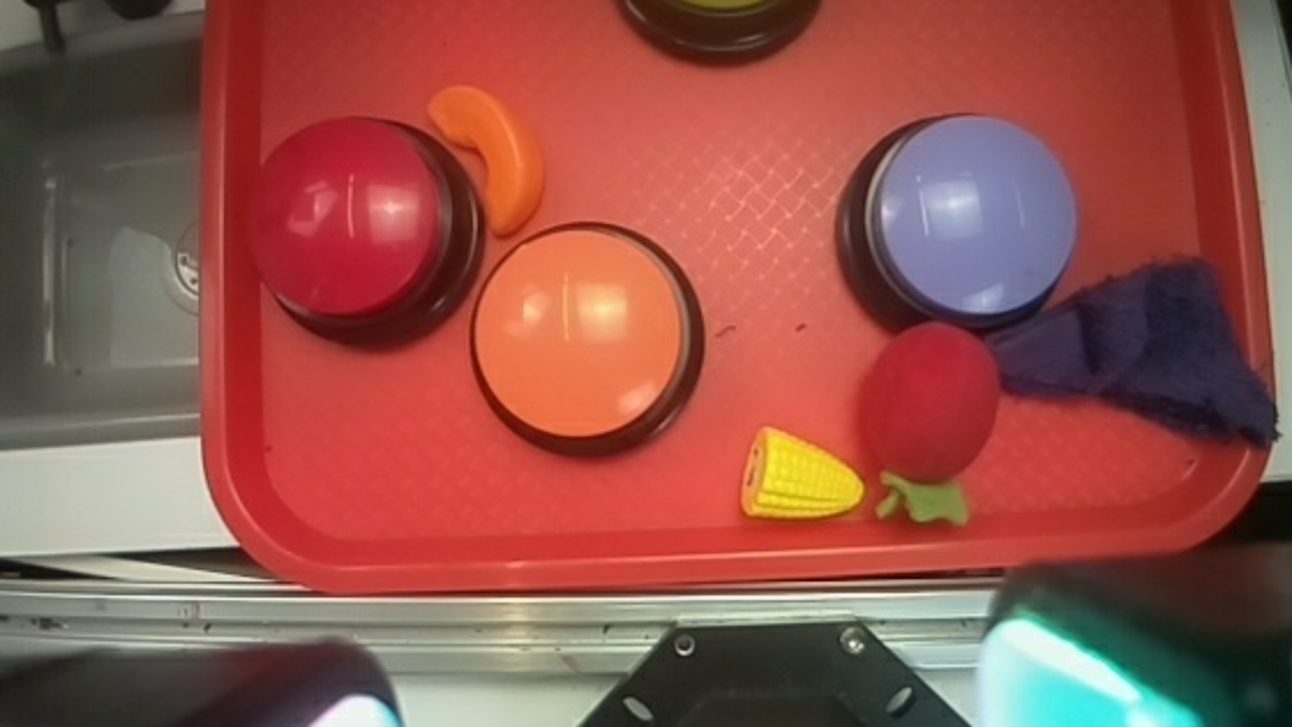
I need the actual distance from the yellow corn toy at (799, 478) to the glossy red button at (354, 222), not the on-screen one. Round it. Close to 7 in.
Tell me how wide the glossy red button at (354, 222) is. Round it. My estimate is 3 in.
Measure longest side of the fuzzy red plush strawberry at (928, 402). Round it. I'd say 3 in.
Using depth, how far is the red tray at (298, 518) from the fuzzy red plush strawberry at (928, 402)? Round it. Just about 9 in.
